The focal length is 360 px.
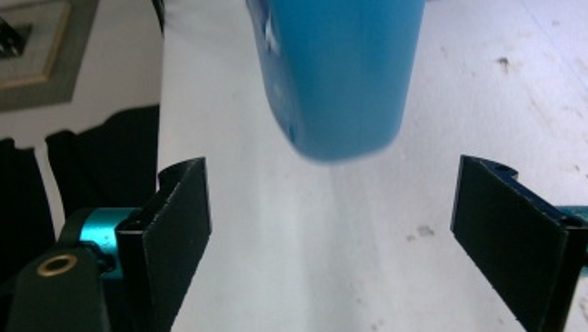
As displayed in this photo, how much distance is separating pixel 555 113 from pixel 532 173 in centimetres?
5.0

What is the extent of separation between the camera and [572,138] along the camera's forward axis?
224mm

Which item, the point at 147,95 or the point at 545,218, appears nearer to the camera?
the point at 545,218

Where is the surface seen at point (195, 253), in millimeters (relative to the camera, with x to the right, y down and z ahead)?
(-25, 22, 92)

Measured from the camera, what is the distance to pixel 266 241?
21.9 centimetres

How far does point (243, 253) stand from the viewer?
8.55 inches

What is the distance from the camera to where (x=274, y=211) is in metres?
0.227

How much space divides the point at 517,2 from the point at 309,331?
29.2 cm

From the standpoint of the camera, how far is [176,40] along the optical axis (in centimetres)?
31.5

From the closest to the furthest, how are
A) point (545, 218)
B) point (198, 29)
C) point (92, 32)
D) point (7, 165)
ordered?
point (545, 218)
point (198, 29)
point (7, 165)
point (92, 32)

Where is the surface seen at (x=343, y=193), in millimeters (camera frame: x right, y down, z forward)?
(31, 17, 227)

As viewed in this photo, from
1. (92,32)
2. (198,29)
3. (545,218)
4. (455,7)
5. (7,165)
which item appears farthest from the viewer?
(92,32)

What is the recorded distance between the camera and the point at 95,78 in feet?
4.107

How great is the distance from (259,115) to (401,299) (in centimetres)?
15.2

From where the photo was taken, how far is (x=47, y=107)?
3.942ft

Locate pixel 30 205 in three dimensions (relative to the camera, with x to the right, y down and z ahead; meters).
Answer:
(-0.251, 0.037, 0.342)

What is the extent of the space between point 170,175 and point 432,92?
8.47 inches

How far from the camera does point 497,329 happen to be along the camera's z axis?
18.2 cm

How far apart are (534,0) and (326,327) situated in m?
0.293

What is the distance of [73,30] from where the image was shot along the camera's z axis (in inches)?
55.16

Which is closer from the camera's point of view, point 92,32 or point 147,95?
point 147,95

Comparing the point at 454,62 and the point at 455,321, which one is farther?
the point at 454,62

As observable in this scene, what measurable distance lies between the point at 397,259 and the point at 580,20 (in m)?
0.235
